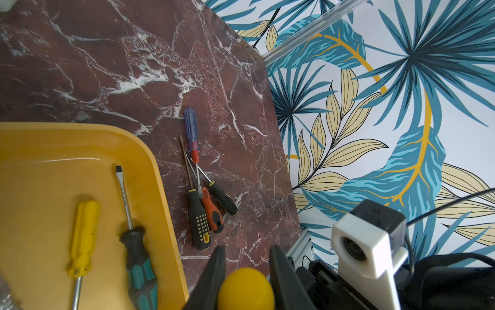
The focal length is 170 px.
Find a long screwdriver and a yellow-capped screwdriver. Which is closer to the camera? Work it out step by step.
Long screwdriver: pixel (229, 206), depth ≈ 35.7 cm
Yellow-capped screwdriver: pixel (88, 208), depth ≈ 18.3 cm
Compare the depths: 18.3 < 35.7
Answer: yellow-capped screwdriver
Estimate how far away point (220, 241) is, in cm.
34.7
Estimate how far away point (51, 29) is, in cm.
20.9
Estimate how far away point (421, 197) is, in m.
0.529
